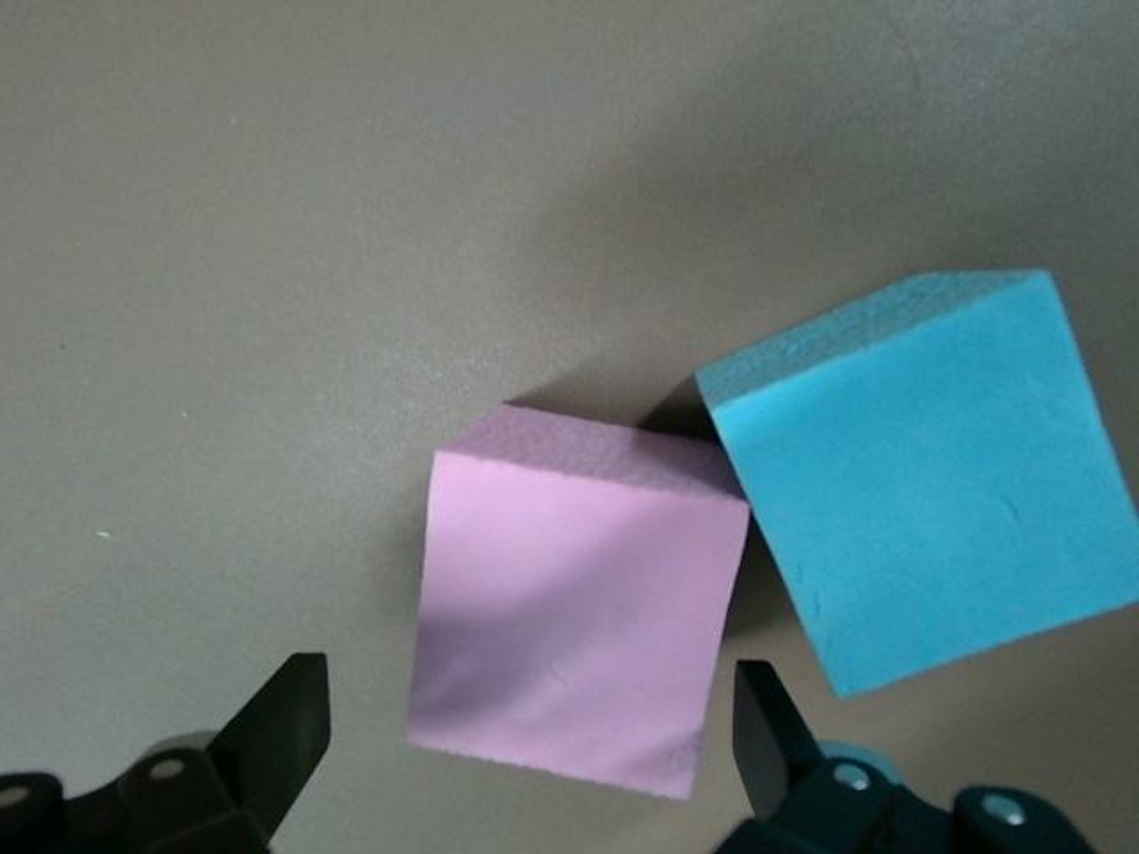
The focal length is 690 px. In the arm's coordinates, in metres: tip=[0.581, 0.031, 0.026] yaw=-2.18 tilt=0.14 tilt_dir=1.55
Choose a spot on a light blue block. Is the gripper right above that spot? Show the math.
Light blue block: pixel (915, 440)
Spot straight below the gripper: (531, 695)
Error right in the picture ≈ 0.074 m
Error up in the picture ≈ 0.067 m
Picture right, in the arm's axes = (cos(yaw), sin(yaw)) = (cos(-2.18), sin(-2.18)) = (-0.572, -0.820)
Picture up, in the arm's axes = (-sin(yaw), cos(yaw)) = (0.820, -0.572)
Move = error right × picture right + error up × picture up = 0.074 × (-0.572, -0.820) + 0.067 × (0.820, -0.572) = (0.013, -0.099) m
Target = tip + move = (0.581, 0.031) + (0.013, -0.099) = (0.594, -0.068) m
Distance to move = √(0.013² + (-0.099)²) = 0.100 m
Lined up (within 0.02 m)? 0.100 ≥ 0.02, so no
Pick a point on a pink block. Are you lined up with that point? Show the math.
Pink block: pixel (588, 541)
Spot straight below the gripper: (531, 695)
Error right in the picture ≈ 0.017 m
Error up in the picture ≈ 0.047 m
Picture right, in the arm's axes = (cos(yaw), sin(yaw)) = (cos(-2.18), sin(-2.18)) = (-0.572, -0.820)
Picture up, in the arm's axes = (-sin(yaw), cos(yaw)) = (0.820, -0.572)
Move = error right × picture right + error up × picture up = 0.017 × (-0.572, -0.820) + 0.047 × (0.820, -0.572) = (0.029, -0.041) m
Target = tip + move = (0.581, 0.031) + (0.029, -0.041) = (0.610, -0.010) m
Distance to move = √(0.029² + (-0.041)²) = 0.050 m
Lined up (within 0.02 m)? 0.050 ≥ 0.02, so no
